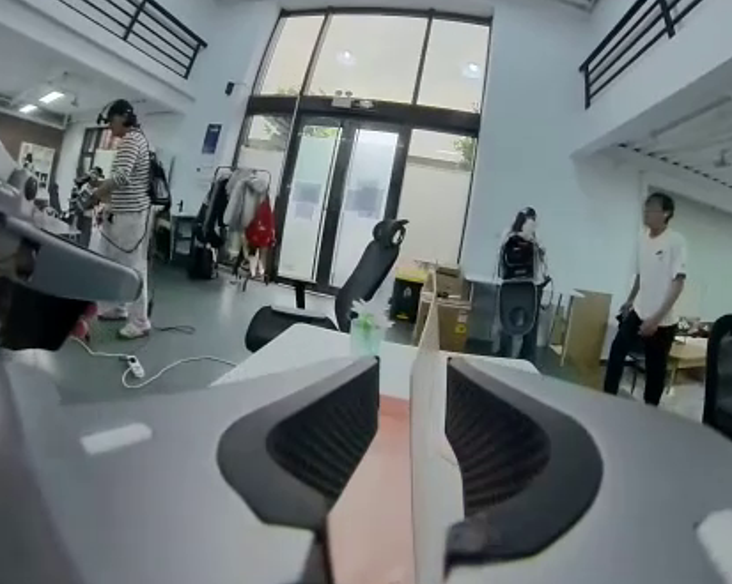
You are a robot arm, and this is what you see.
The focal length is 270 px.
how about pixel column 389, row 246, is it farther than 10 ft from the camera
[A] No
[B] Yes
-> A
What is the direct line distance between pixel column 279, row 22 and pixel column 389, row 246?
[A] 4.8 ft
[B] 2.8 ft
[C] 14.8 ft
[D] 8.5 ft
-> C
What's the camera depth reading for pixel column 456, row 177?
[A] 9.3 ft
[B] 4.5 ft
-> A
Depth of pixel column 555, row 280 from the viewer?
[A] 8.2 ft
[B] 13.4 ft
-> A
What's the camera depth reading for pixel column 227, row 135?
[A] 2.3 ft
[B] 6.2 ft
[C] 3.8 ft
[D] 10.3 ft
-> D
Pixel column 413, row 149: more than 20 ft from the lens or not?
[A] No
[B] Yes
-> A
